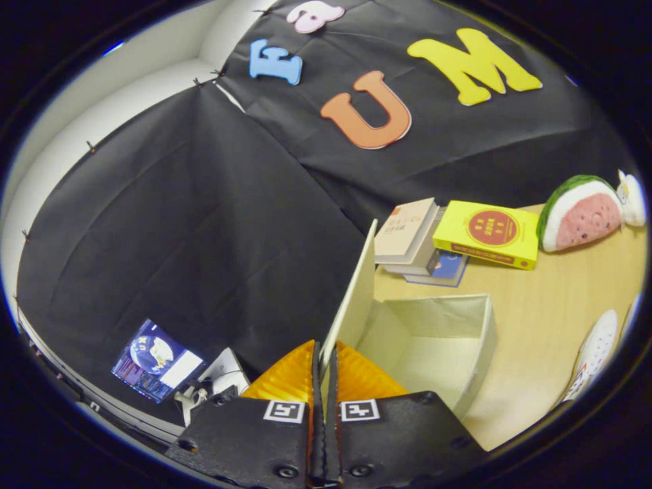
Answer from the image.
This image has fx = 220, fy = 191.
Measured in 3D, the distance from the yellow book at column 489, row 234 to the spot at pixel column 267, row 240 is 80 centimetres.
From the lens, the yellow book at column 489, row 234 is about 41 centimetres away.
The range from the camera to the spot at pixel column 195, row 283 is 79 centimetres.
In this image, the depth of the spot at pixel column 255, row 218 is roughly 87 centimetres.
The 3D distance between the spot at pixel column 195, row 283 and the spot at pixel column 344, row 218 comes to 75 centimetres.
As far as I can tell, the spot at pixel column 230, row 250 is 85 centimetres from the camera.
The spot at pixel column 190, row 272 and the spot at pixel column 230, row 250 sit about 21 centimetres from each other.
